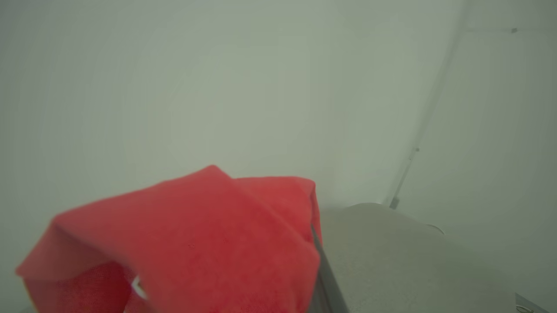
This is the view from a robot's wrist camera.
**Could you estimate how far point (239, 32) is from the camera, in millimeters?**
Close to 396 mm.

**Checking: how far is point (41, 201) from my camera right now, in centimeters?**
Its depth is about 34.9 cm.

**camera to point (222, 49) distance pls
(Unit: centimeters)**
Estimated at 39.6 cm.

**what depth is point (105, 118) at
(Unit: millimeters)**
352 mm, roughly.

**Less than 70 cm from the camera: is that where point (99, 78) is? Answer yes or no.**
Yes.

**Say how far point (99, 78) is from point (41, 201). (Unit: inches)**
Around 9.2 in.

